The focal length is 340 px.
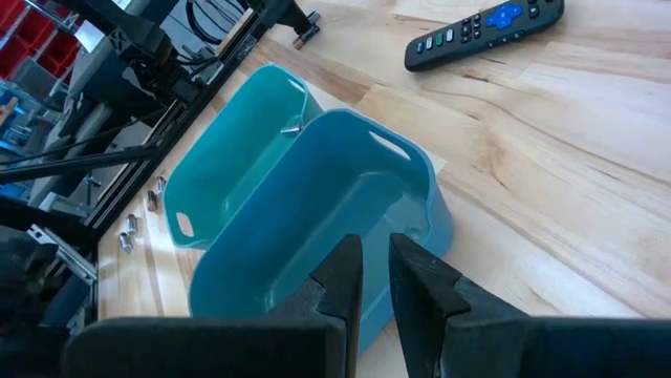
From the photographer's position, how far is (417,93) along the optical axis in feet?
1.132

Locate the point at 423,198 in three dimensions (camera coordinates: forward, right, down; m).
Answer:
(0.280, 0.068, 0.005)

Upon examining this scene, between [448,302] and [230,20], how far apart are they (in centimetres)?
170.6

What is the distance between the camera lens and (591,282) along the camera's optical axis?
0.633ft

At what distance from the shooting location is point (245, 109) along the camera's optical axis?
1.365 ft

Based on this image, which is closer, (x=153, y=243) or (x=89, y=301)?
(x=153, y=243)

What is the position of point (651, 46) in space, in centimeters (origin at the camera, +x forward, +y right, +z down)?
(23.2, 21.4, -10.1)

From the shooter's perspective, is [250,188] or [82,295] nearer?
[250,188]

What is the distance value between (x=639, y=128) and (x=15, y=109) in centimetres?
458.9

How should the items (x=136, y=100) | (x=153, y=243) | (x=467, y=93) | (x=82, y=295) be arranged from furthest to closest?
(x=136, y=100) > (x=82, y=295) > (x=153, y=243) > (x=467, y=93)

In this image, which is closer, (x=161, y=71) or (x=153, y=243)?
(x=153, y=243)

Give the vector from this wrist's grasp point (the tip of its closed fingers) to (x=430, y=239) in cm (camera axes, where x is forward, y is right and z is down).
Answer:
(10.3, 4.5, 1.1)

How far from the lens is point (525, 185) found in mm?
240

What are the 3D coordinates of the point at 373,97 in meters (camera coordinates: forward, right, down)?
(0.384, 0.037, -0.108)

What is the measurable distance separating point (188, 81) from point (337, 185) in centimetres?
47.1

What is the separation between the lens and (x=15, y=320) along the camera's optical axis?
2.309 feet

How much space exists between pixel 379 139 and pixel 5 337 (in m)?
0.894

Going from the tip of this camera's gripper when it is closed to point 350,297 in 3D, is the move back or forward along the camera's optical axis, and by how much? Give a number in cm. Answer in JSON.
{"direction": "back", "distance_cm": 4.2}

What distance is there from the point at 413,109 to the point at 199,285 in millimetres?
256

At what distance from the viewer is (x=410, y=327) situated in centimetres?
8.1

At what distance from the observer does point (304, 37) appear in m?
0.543

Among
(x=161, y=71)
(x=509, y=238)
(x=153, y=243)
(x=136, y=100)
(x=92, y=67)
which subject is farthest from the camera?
(x=136, y=100)

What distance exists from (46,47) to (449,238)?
4613 millimetres

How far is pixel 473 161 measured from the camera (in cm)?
27.4

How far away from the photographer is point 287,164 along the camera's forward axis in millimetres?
295

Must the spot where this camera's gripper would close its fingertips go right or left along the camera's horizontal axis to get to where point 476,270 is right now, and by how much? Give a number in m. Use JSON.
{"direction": "right", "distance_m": 0.083}

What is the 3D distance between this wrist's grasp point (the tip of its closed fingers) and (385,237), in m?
0.182
